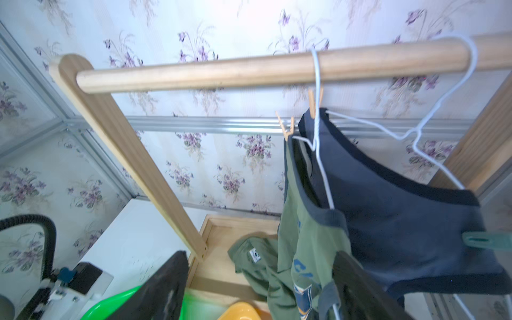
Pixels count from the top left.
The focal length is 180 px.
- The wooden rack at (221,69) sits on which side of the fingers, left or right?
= left
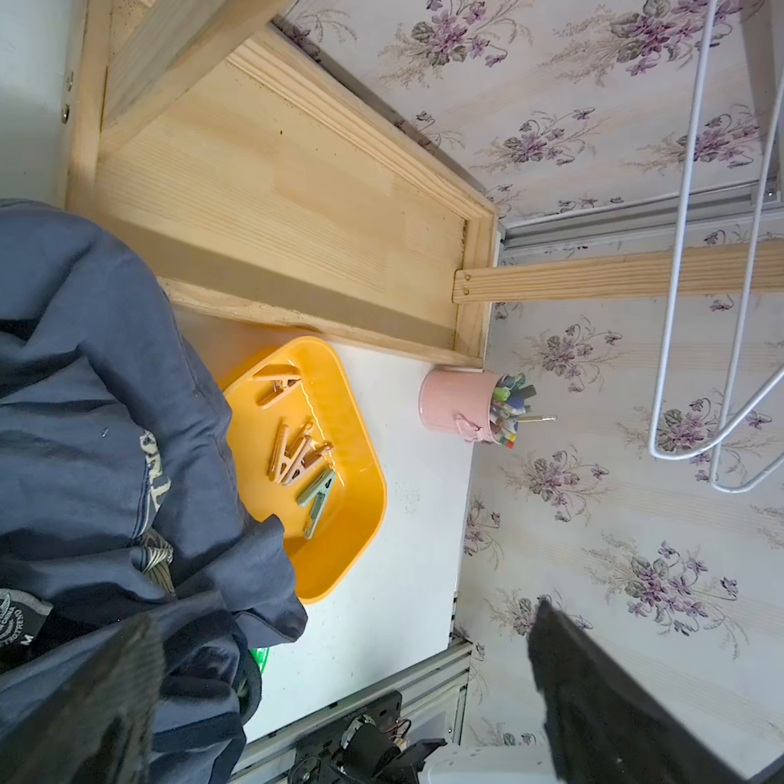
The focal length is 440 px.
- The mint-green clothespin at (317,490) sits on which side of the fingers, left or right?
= left
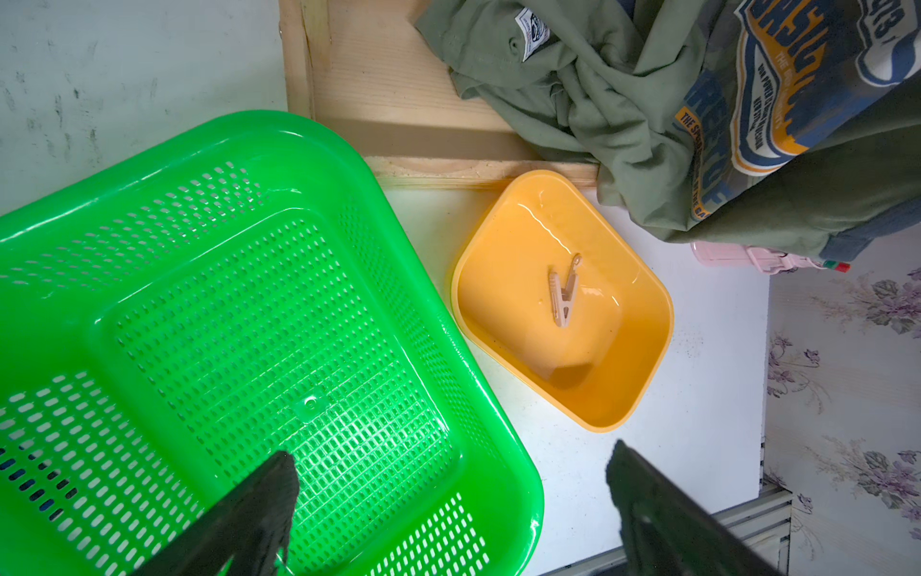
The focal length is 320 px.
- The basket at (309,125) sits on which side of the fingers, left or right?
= left
